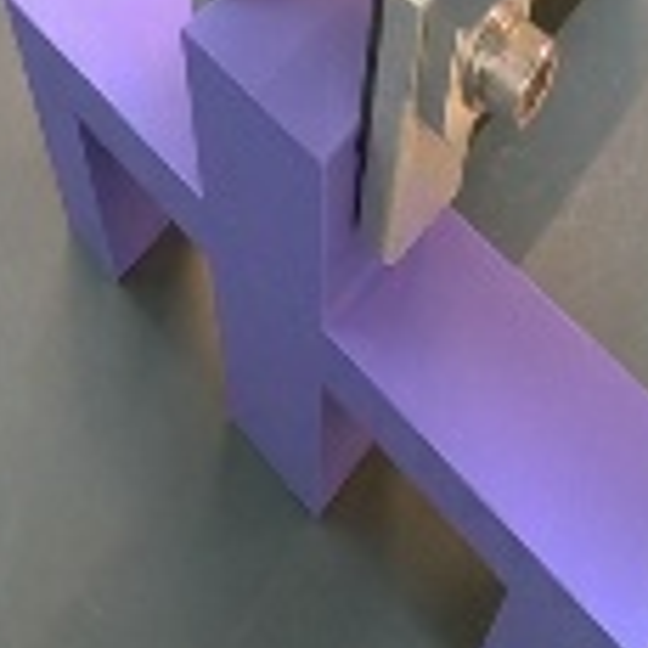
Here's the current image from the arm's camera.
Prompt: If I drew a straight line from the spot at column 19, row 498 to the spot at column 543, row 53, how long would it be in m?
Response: roughly 0.146 m

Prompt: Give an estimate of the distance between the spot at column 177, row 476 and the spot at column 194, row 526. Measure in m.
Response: roughly 0.011 m

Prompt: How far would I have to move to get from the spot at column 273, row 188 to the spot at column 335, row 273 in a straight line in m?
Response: roughly 0.017 m

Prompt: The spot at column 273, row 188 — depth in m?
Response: roughly 0.158 m

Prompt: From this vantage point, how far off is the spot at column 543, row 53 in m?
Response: roughly 0.125 m

